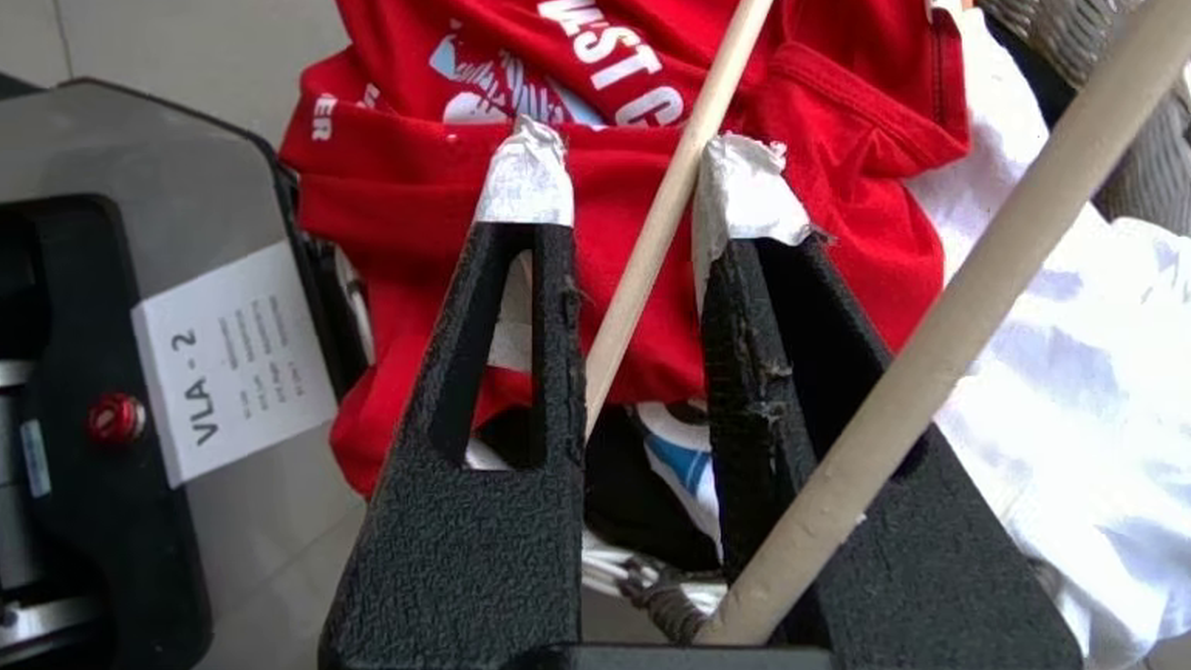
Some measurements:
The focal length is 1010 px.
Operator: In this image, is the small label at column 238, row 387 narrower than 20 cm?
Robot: Yes.
